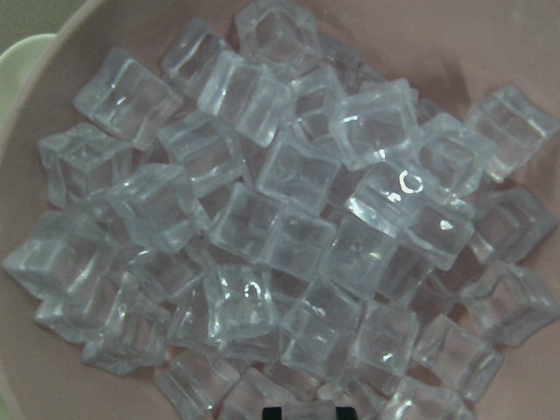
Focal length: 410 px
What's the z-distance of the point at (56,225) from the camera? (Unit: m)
About 0.130 m
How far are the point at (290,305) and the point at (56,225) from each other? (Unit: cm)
About 8.4 cm
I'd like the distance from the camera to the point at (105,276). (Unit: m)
About 0.138 m
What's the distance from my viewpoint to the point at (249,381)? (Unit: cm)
About 16.3 cm
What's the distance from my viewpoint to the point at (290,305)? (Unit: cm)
About 15.1 cm
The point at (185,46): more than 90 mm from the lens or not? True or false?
True
